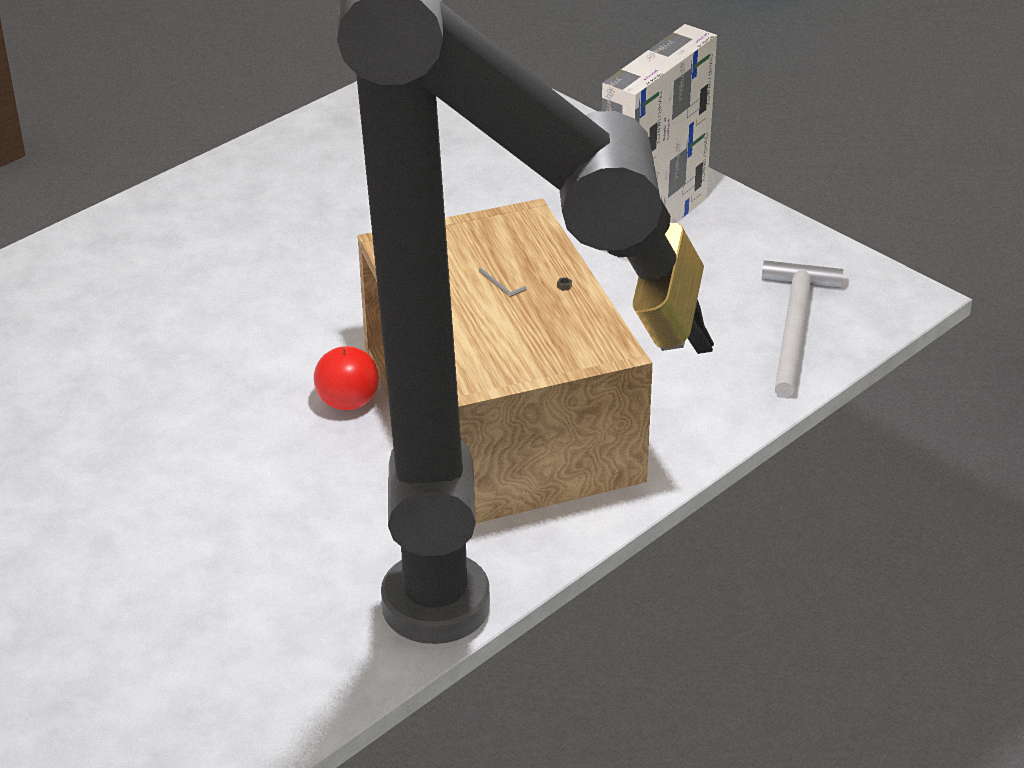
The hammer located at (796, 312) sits 2.69m from the camera.
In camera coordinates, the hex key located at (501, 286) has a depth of 2.45m.
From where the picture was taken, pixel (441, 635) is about 2.23m away.
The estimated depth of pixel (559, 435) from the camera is 2.36m.
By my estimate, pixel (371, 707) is 2.17m from the camera.
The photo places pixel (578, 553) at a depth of 2.36m.
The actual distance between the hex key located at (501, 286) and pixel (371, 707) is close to 0.57m.
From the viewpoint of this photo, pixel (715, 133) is 4.61m away.
